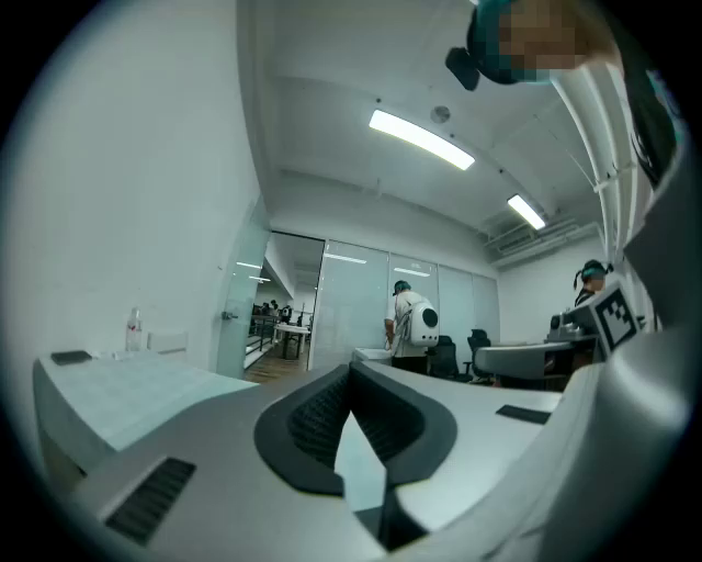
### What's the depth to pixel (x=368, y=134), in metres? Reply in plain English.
The distance from the camera to pixel (x=368, y=134) is 1.766 m.

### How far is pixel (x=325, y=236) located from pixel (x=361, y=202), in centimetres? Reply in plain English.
The actual distance between pixel (x=325, y=236) and pixel (x=361, y=202) is close to 98.9 cm.

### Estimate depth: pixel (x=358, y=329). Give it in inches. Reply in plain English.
Seen from the camera, pixel (x=358, y=329) lies at a depth of 89.1 in.

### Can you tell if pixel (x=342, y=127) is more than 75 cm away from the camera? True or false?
true

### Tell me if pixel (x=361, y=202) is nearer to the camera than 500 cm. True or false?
true

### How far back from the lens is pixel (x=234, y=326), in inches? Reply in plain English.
Pixel (x=234, y=326) lies at roughly 58.5 in from the camera.

